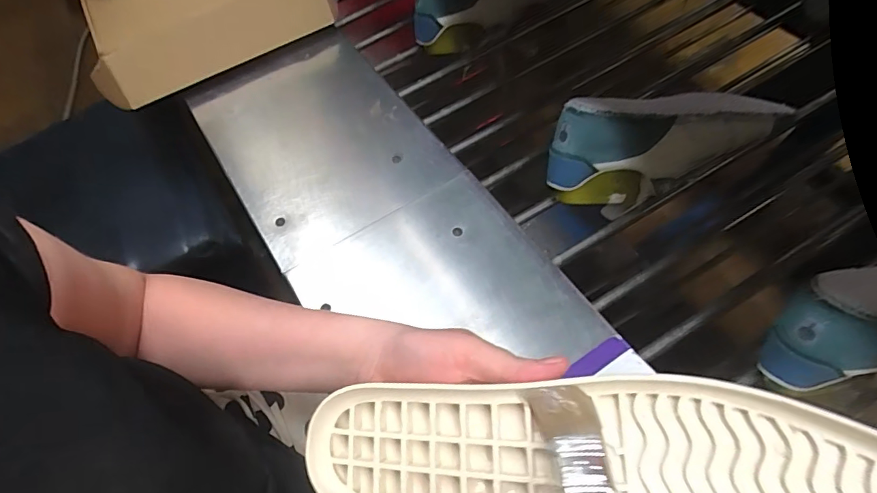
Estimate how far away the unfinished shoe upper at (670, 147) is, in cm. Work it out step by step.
Endpoints: (552, 136), (788, 125)
True size ≈ 25.6 cm
Size in pixels = sqrt((788 - 552)^2 + (136 - 125)^2) = 236 px
Focal length ≈ 470 px
Depth = focal length * true size / size in pixels = 470 * 25.6 / 236 = 51.0 cm
